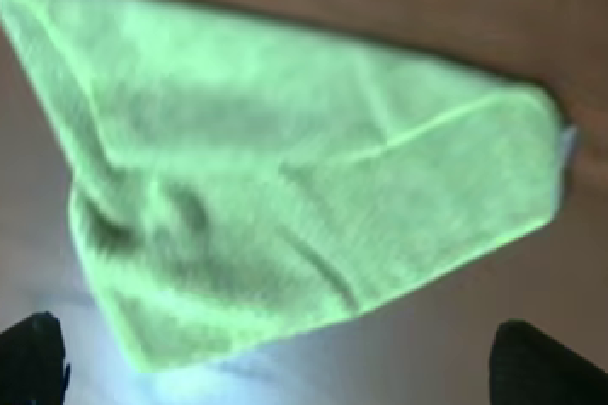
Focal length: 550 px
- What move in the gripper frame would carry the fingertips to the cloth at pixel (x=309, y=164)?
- In the gripper frame, the offset from the fingertips to the cloth at pixel (x=309, y=164) is 2.0 centimetres to the right, 6.8 centimetres down and 22.7 centimetres forward.
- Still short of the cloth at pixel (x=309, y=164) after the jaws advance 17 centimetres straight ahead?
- yes
